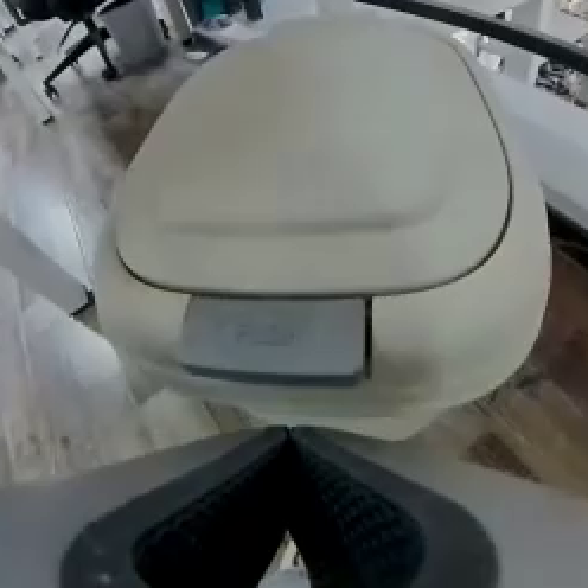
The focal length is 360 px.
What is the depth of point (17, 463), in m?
0.502
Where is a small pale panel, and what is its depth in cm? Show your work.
Pixel: (271, 337)
Edges: (275, 382), (276, 299)
Size in the image = √((276 - 275)² + (382 - 299)²) = 83 px
True size ≈ 2.8 cm
Distance from the camera = focal length · true size / size in the image = 360 · 2.8 / 83 = 12.1 cm
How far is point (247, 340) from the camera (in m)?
0.118
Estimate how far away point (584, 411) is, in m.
0.374
